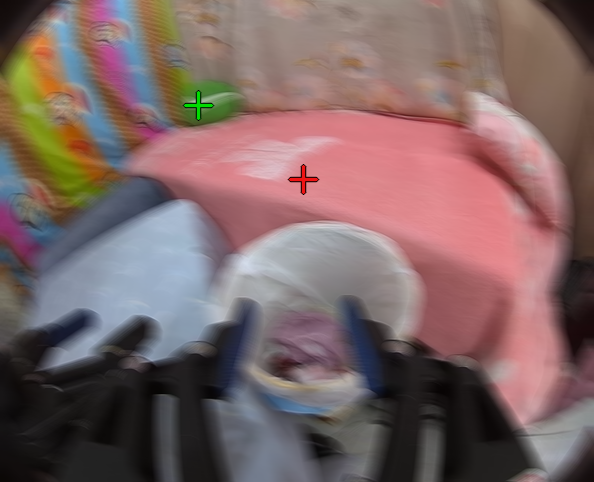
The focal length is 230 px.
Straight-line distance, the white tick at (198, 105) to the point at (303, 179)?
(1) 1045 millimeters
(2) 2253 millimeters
(1) 1045 millimeters
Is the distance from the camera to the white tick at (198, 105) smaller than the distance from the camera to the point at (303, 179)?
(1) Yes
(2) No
(2) No
